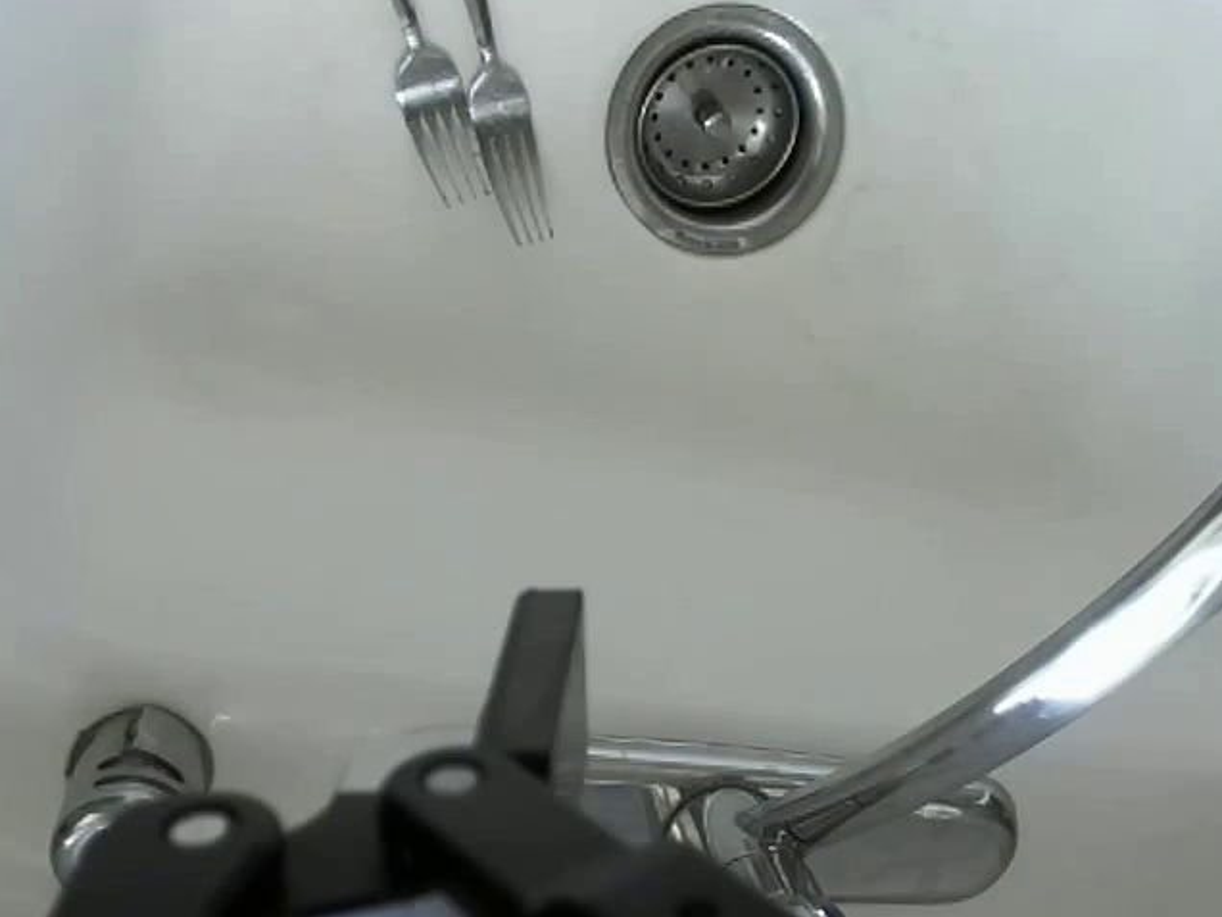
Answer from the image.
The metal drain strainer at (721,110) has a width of 7.6 cm.
